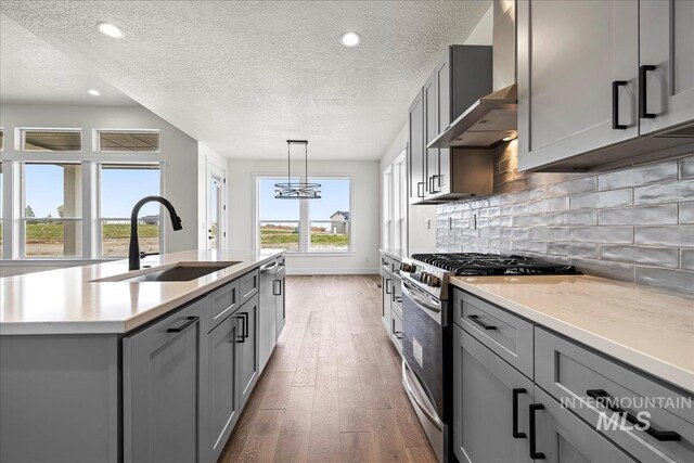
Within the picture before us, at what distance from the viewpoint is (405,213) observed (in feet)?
18.3

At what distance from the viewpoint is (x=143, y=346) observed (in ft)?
3.03

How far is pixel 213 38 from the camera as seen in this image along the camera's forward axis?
2.90 meters

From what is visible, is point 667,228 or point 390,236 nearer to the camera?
point 667,228

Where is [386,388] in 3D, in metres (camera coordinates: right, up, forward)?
(0.27, -1.09, 2.42)

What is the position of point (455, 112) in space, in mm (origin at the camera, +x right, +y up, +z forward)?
(659, 721, 2109)

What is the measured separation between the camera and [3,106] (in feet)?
18.9

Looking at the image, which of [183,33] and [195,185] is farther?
[195,185]

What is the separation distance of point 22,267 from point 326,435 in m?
6.79

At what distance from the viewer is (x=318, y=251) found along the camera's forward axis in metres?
8.12

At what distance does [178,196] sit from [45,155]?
229 centimetres

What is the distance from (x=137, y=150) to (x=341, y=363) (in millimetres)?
5402

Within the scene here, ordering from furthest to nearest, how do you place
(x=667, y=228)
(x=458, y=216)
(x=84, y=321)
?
(x=458, y=216)
(x=667, y=228)
(x=84, y=321)

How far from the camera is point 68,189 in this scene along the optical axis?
6008 mm

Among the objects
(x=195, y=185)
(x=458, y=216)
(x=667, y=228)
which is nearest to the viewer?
(x=667, y=228)

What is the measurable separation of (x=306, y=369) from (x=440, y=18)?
2.85 meters

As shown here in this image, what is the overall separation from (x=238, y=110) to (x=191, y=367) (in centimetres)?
413

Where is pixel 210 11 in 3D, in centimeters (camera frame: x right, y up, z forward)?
(-99, 160, 254)

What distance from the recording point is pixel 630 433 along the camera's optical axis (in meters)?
0.63

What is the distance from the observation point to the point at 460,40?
2893mm

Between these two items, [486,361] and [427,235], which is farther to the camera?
[427,235]

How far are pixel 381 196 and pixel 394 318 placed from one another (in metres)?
5.11

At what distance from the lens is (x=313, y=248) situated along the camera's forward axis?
26.7ft
